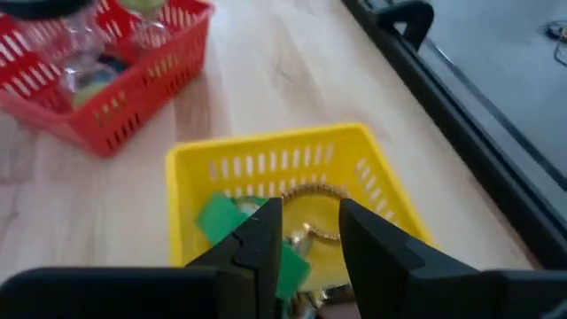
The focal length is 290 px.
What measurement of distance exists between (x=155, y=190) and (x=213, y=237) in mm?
85

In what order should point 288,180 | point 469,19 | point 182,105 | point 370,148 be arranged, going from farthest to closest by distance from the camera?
point 469,19 → point 182,105 → point 288,180 → point 370,148

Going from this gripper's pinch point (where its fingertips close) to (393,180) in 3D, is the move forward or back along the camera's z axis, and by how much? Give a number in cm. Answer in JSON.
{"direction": "forward", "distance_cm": 4.3}

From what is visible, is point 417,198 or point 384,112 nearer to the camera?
point 417,198

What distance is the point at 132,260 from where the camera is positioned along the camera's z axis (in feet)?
0.550

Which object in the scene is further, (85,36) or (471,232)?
(471,232)

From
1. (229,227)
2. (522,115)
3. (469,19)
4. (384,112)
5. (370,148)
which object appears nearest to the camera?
(229,227)

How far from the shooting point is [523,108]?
1.777 meters

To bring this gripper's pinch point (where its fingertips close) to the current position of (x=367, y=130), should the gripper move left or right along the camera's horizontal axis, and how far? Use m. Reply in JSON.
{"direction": "right", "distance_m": 0.038}

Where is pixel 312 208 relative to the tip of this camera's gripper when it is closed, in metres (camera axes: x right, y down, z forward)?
(0.009, 0.013, 0.083)

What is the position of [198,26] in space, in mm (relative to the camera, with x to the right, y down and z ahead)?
(-66, -106, 224)

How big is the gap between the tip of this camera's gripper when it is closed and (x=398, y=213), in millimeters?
65

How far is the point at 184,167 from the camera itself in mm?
151

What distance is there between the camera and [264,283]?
69mm

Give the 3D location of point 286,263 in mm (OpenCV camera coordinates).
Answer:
(1, 44, 124)

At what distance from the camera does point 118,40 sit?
27.3 centimetres

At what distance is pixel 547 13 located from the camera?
259.4 centimetres

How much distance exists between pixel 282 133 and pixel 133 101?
0.111 meters

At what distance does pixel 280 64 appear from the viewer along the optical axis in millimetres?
294

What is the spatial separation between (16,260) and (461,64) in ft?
7.980

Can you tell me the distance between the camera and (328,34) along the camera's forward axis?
1.110 feet

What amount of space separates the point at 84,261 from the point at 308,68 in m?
0.245

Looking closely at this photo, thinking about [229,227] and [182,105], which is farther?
[182,105]

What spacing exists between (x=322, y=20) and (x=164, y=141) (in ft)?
0.821

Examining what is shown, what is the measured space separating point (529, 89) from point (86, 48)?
2.496 metres

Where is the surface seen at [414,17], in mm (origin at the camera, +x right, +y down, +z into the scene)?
(153, -169, 335)

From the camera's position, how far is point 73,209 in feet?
0.596
